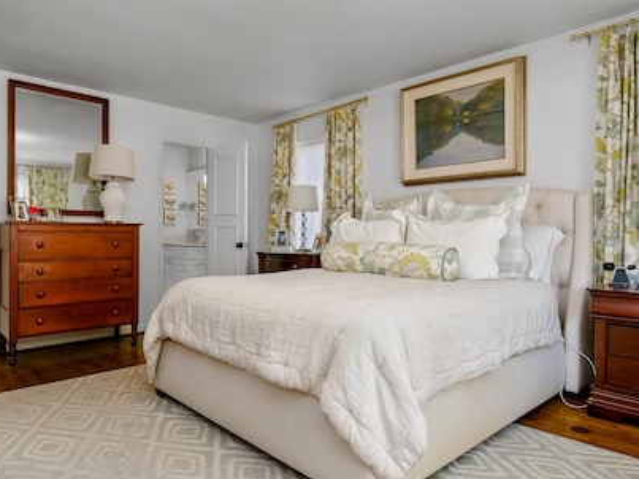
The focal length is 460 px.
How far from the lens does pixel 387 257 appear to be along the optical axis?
9.25 ft

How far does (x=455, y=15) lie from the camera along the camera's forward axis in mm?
2906

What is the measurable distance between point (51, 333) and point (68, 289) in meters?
0.37

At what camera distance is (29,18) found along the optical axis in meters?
2.72

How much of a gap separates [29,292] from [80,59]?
185cm

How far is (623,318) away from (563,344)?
17.7 inches

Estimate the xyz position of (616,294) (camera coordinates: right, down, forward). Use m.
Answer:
(1.52, 0.28, 2.49)

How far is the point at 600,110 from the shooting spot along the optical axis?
301cm

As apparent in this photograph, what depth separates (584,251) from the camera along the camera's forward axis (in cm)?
297

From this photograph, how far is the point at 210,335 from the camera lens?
2108 mm

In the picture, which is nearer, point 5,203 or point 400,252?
point 400,252

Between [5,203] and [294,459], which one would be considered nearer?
[294,459]

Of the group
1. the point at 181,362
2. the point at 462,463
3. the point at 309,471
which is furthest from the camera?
the point at 181,362

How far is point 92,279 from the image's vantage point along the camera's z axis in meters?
3.65

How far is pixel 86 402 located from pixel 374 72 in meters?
3.26

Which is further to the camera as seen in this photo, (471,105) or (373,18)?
(471,105)

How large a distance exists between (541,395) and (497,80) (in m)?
2.22

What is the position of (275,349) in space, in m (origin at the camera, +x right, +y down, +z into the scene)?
(-0.18, 0.43, 1.77)

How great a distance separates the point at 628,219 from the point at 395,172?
5.92 feet

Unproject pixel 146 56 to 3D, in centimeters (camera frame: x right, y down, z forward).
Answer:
(-134, -141, 339)

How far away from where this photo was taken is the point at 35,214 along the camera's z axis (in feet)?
12.3

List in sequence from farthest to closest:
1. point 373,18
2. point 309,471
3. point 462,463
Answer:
point 373,18 > point 462,463 > point 309,471

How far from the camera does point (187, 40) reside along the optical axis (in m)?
3.14
